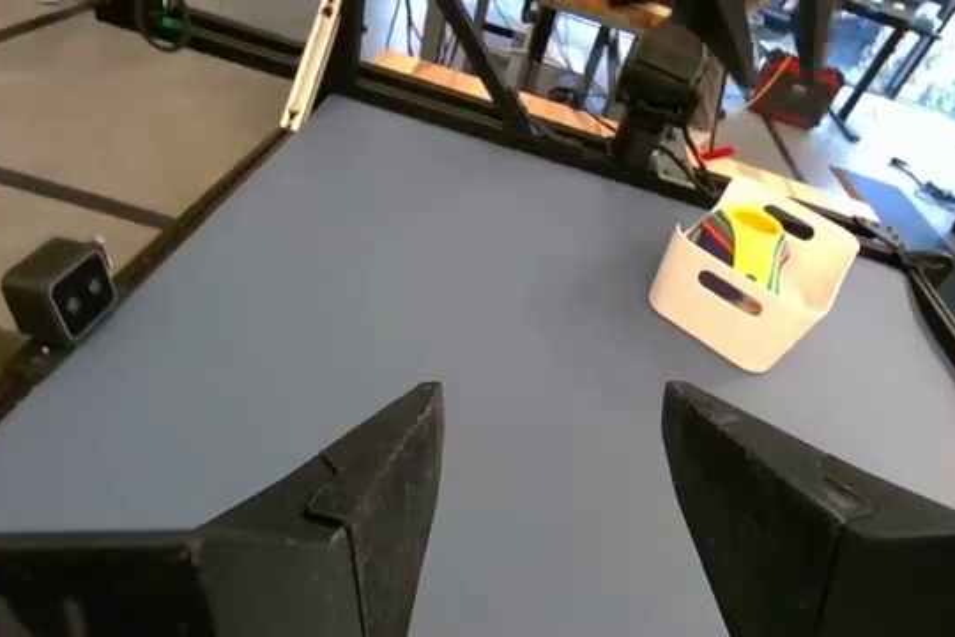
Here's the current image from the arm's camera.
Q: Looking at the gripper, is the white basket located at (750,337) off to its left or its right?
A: right
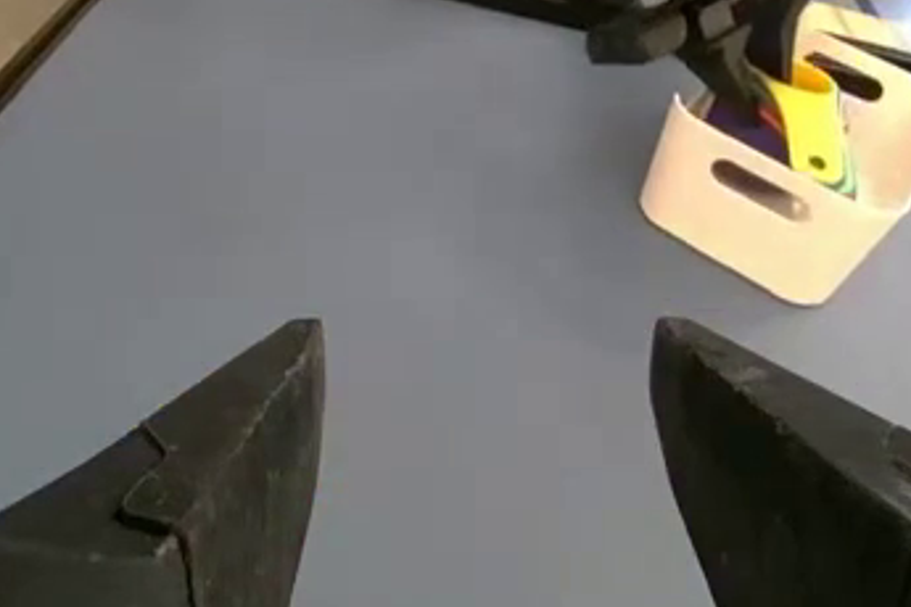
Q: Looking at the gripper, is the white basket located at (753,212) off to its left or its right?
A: right
